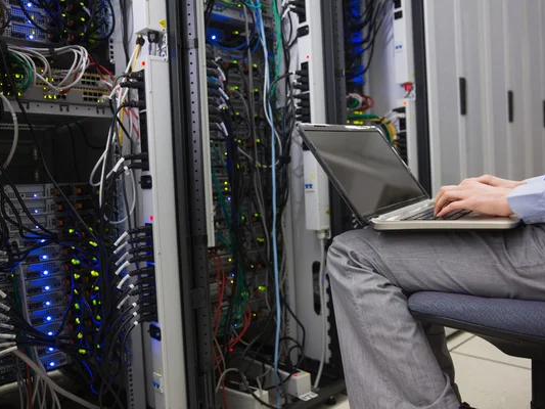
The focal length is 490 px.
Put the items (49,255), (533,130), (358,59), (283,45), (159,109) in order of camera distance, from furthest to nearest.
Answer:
(533,130), (358,59), (283,45), (49,255), (159,109)

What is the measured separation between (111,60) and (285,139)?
2.56 ft

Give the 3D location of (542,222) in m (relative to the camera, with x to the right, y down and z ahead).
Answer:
(0.51, 0.03, 0.92)

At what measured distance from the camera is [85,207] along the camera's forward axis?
1.88 m

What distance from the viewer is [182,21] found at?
61.5 inches

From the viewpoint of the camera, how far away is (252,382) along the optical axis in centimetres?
216

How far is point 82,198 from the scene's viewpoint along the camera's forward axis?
1866 mm

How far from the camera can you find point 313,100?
2.00m

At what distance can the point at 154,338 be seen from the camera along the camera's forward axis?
157 centimetres

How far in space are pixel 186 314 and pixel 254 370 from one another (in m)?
0.76

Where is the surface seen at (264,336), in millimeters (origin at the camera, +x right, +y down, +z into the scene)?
(-37, 602, 2232)

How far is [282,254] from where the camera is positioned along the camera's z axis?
2.26 meters

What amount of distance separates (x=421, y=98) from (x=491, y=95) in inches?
24.3

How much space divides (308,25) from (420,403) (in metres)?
1.55

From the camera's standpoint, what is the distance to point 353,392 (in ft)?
3.38

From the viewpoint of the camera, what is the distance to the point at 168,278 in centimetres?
153

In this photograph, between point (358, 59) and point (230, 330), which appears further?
point (358, 59)

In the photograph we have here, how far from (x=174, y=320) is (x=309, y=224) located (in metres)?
0.74

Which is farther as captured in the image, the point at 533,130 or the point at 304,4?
the point at 533,130

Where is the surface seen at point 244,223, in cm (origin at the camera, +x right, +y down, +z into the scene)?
(-12, 8, 220)

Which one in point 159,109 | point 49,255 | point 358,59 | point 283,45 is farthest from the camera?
point 358,59

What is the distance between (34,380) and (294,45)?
1700 millimetres

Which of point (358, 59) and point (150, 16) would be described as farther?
point (358, 59)
